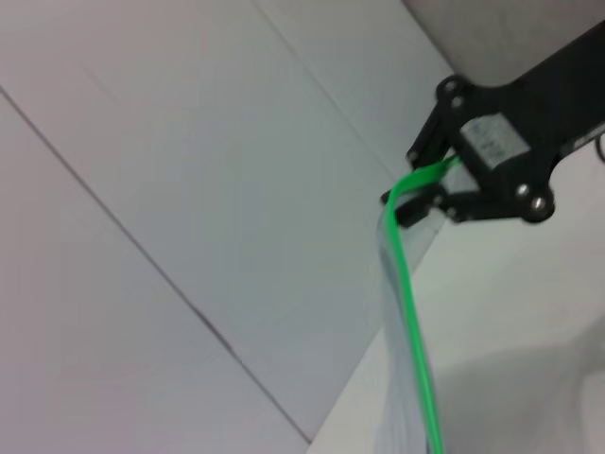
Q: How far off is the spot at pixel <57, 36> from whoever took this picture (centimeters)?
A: 49.4 cm
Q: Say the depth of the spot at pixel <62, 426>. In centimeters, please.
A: 41.7 cm
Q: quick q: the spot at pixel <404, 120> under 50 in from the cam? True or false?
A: True
